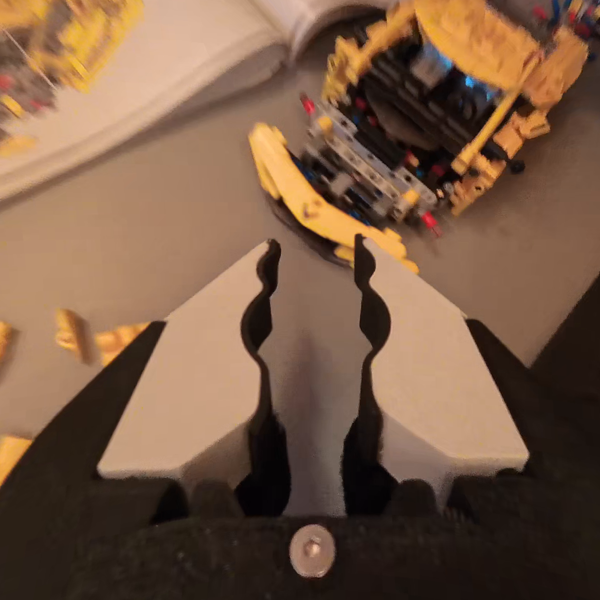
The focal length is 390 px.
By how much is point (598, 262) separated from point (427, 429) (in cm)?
26.9

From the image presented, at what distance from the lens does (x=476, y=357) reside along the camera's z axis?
8.3cm

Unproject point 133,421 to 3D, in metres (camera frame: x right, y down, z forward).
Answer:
(-0.029, 0.021, 0.073)

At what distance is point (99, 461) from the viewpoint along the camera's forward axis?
67mm

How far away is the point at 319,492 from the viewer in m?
0.182

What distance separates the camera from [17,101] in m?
0.208

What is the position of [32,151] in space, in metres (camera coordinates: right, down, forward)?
(-0.133, -0.076, 0.202)

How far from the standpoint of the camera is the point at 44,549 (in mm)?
57

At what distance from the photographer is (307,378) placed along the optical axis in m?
0.197

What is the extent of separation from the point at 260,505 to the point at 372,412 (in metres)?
0.125

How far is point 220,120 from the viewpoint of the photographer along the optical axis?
23.3 centimetres

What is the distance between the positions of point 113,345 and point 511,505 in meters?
0.167

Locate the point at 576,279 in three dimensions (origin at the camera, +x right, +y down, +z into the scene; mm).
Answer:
(186, -15, 250)

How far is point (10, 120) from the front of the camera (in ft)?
0.670

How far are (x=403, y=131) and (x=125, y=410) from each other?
192 millimetres

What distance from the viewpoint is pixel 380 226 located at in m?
0.228
